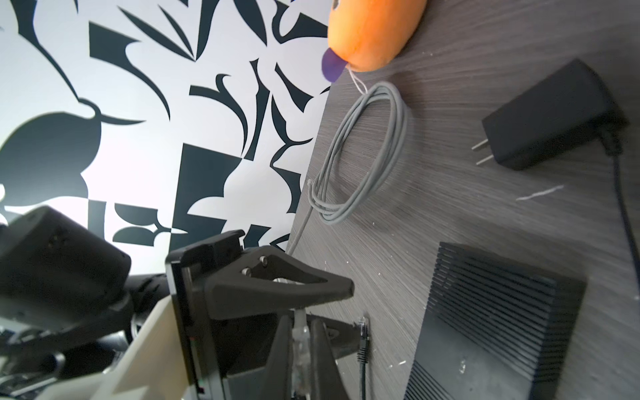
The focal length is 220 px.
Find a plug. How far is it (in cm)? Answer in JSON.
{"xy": [558, 115], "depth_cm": 12.1}
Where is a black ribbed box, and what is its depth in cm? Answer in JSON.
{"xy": [501, 314], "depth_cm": 12.8}
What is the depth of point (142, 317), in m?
0.154
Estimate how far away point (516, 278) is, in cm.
12.4
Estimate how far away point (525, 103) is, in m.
0.136
